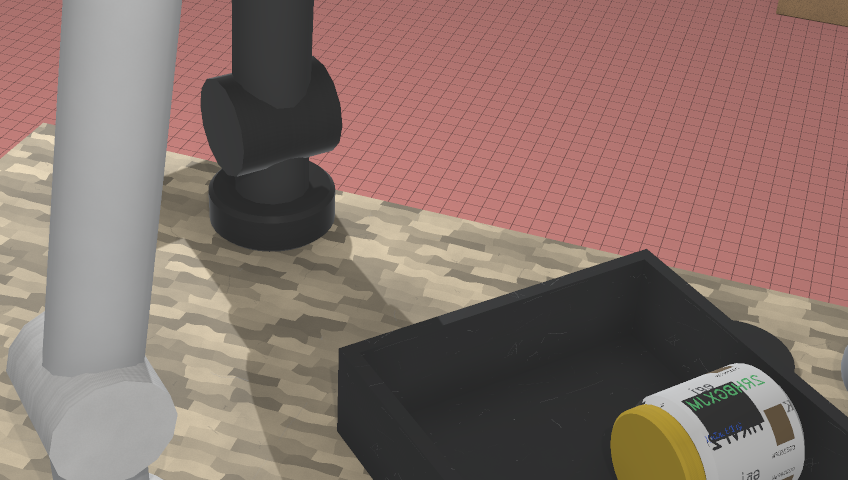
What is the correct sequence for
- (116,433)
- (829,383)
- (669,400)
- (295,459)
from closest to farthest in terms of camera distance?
(116,433) < (669,400) < (295,459) < (829,383)

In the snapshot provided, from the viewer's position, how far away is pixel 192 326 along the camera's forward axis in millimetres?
1007

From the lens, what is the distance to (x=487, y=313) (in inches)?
36.22

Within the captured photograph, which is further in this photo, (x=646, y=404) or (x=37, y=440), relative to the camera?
(x=37, y=440)

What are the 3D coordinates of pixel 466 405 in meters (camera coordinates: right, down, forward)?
(0.030, 0.119, 0.944)

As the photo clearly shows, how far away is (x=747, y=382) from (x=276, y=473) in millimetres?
315

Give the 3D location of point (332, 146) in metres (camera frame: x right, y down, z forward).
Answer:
(-0.075, -0.077, 1.083)

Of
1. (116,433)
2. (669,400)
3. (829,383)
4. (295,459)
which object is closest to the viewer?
(116,433)

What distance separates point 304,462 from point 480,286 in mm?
243

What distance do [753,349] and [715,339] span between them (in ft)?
0.120

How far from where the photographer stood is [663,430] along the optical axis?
81.1cm

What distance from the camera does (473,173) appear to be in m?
2.813

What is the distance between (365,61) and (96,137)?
102.69 inches

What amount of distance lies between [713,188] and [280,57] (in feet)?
6.389

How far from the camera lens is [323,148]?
1078 mm

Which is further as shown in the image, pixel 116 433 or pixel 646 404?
pixel 646 404

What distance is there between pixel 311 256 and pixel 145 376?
15.29 inches

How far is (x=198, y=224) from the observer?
3.671ft

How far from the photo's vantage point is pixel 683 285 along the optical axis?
0.955 meters

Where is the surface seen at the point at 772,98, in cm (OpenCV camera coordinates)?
(83.6, -33.9, 316.2)

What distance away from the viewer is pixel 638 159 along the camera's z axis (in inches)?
114.01

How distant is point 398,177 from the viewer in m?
2.784
